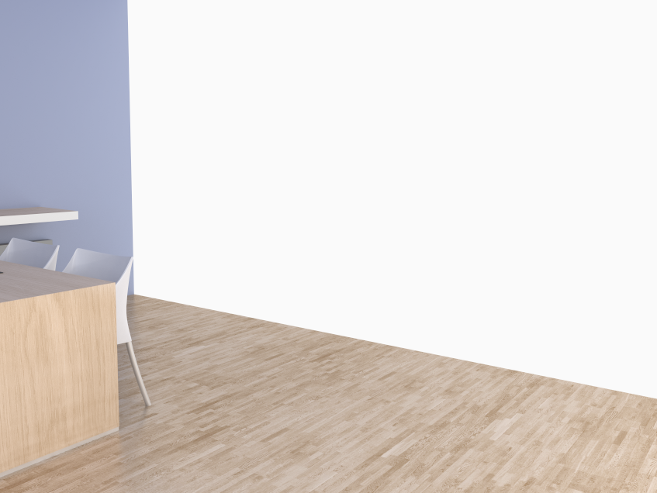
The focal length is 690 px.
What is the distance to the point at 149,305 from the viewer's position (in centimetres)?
588

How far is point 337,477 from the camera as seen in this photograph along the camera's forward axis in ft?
9.34

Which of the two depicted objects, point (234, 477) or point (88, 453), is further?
point (88, 453)

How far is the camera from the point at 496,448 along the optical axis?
10.3ft

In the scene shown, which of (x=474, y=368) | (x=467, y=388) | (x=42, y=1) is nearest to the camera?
(x=467, y=388)

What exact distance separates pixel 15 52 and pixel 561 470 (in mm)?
4652

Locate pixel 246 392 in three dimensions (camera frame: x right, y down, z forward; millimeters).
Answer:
(-456, 814, 3829)

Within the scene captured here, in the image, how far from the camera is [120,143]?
6010mm

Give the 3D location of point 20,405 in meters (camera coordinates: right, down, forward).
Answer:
(-1.26, 0.66, 2.86)

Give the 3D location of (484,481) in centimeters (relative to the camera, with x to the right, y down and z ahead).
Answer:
(65, 98, 283)

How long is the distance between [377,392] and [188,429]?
1092 mm

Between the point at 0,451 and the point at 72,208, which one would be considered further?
the point at 72,208

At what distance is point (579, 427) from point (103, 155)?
14.3 ft

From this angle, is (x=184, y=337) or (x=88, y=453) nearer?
(x=88, y=453)

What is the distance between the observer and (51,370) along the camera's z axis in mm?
2963

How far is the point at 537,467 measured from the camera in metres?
2.97

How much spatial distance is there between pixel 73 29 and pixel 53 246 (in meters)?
2.41

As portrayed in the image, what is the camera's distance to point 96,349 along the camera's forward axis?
3145 mm

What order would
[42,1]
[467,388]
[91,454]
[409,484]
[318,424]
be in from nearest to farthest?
[409,484]
[91,454]
[318,424]
[467,388]
[42,1]

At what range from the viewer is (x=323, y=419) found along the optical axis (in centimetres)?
346

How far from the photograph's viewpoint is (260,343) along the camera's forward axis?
4805 mm

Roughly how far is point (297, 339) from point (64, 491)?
237cm

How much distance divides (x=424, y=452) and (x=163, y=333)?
2518 mm
